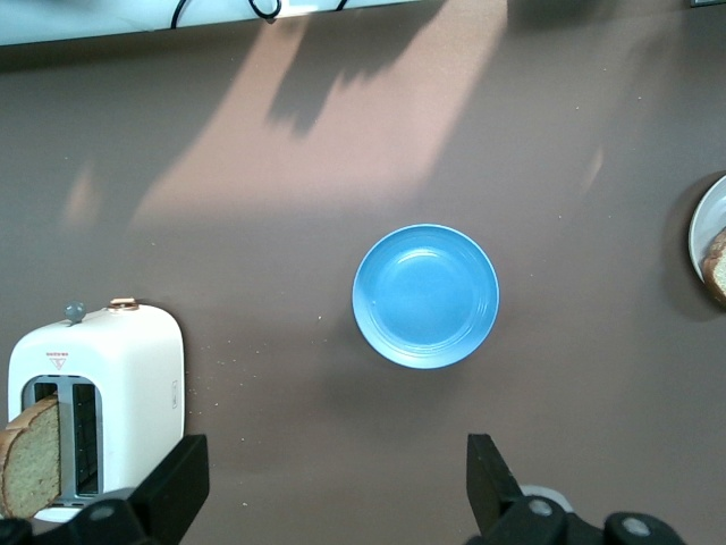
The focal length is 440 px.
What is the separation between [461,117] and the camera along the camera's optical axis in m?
0.604

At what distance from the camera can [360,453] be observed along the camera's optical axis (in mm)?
643

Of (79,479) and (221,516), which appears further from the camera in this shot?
(221,516)

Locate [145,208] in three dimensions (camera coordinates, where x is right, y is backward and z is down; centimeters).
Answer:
(-31.4, -62.0, -9.7)

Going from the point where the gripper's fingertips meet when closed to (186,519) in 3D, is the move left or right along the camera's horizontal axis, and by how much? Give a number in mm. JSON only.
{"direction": "left", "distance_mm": 44}

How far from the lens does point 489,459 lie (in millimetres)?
129

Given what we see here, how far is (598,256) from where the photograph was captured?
616 mm

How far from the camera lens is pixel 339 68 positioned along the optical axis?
60.1 centimetres

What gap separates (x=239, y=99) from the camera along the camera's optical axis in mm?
607

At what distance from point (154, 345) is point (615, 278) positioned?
2.059 feet

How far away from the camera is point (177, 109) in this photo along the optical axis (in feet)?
1.998

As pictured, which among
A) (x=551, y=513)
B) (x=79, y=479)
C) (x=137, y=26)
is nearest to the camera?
(x=551, y=513)

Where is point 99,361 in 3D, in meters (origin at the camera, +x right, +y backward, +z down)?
(-0.289, -0.470, 0.091)

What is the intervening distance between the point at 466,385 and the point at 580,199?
307 mm

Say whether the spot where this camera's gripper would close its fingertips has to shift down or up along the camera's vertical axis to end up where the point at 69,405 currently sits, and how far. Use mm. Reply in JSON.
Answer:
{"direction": "down", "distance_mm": 80}

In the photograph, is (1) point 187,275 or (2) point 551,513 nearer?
(2) point 551,513

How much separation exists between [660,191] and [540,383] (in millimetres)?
317

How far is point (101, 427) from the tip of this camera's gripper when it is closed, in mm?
430

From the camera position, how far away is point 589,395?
63.1 centimetres

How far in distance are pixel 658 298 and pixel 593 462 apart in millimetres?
256

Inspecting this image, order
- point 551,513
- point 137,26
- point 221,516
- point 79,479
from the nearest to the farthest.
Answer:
point 551,513 → point 79,479 → point 137,26 → point 221,516

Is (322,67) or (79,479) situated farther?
(322,67)

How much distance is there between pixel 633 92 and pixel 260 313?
60.3cm

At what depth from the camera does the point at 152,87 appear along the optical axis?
0.607 m

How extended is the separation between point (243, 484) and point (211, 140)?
0.502 meters

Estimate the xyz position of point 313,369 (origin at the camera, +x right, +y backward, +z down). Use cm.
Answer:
(-7.7, -63.5, 13.3)

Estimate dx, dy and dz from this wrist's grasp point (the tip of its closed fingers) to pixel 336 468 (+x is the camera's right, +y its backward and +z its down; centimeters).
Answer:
(-3.5, -48.2, 22.0)
